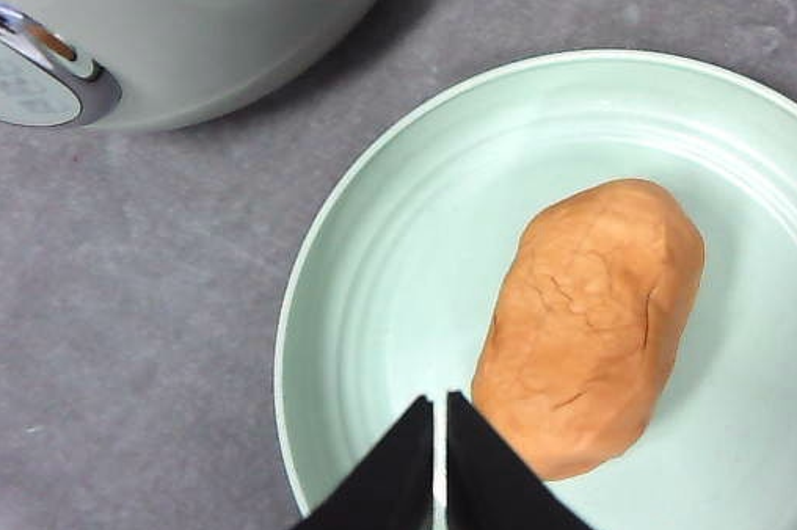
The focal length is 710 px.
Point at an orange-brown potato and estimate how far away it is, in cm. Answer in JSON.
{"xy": [600, 287], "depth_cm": 18.7}
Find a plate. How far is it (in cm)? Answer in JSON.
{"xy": [771, 491], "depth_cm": 21.1}
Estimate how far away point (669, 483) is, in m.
0.22
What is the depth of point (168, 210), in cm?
30.3
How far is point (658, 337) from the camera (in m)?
0.18
